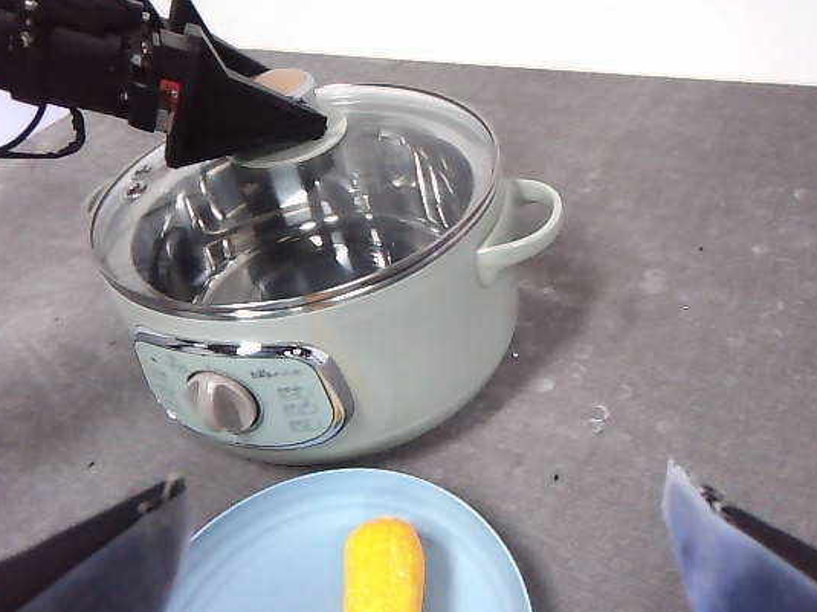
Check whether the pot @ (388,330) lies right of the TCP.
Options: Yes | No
No

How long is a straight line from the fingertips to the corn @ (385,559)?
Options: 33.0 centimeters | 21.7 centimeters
21.7 centimeters

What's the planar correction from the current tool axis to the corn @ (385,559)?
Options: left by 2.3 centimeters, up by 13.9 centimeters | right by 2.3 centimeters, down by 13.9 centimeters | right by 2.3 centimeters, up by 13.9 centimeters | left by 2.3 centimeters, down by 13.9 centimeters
left by 2.3 centimeters, down by 13.9 centimeters

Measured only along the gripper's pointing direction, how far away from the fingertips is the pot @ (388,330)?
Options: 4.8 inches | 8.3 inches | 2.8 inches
8.3 inches

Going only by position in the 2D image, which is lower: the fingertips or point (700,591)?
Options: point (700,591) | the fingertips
point (700,591)

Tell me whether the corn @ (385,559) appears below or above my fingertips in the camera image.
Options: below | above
below

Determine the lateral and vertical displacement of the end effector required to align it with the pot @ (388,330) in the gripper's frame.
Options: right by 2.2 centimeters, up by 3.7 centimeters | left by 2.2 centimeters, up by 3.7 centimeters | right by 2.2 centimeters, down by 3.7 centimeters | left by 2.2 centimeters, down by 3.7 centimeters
left by 2.2 centimeters, down by 3.7 centimeters

